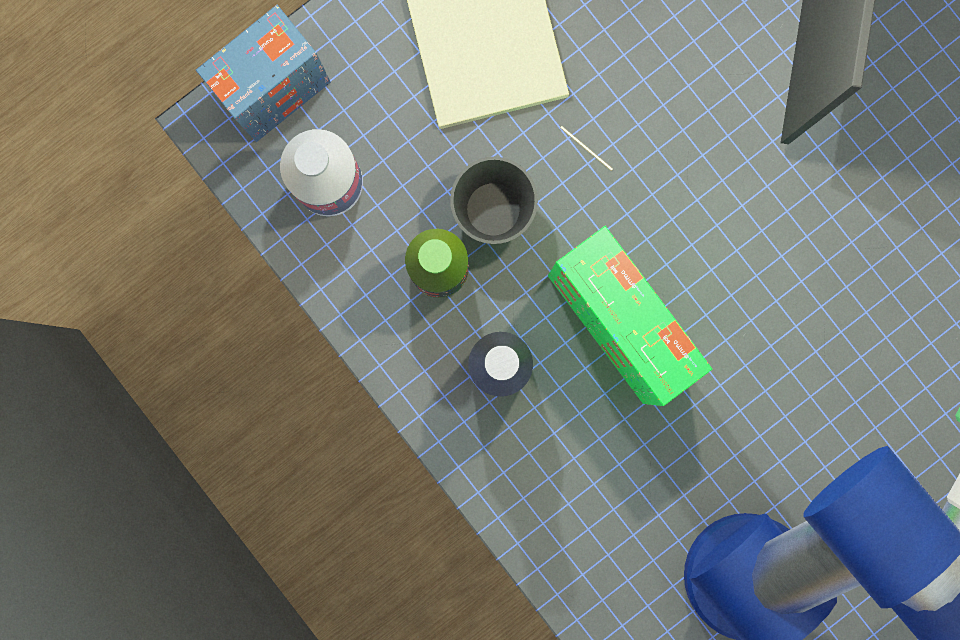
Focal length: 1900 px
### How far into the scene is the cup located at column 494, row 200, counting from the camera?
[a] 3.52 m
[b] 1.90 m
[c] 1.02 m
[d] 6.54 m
b

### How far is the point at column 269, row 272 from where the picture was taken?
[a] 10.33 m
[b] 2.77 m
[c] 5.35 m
b

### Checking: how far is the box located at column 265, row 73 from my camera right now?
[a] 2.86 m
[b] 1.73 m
b

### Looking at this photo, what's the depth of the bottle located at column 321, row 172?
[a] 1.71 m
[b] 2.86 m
a

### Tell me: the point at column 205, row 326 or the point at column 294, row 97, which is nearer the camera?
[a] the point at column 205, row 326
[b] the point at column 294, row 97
b

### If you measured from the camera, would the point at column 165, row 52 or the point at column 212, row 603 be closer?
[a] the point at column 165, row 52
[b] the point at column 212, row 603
b

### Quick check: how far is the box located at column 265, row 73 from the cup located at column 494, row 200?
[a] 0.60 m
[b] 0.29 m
b

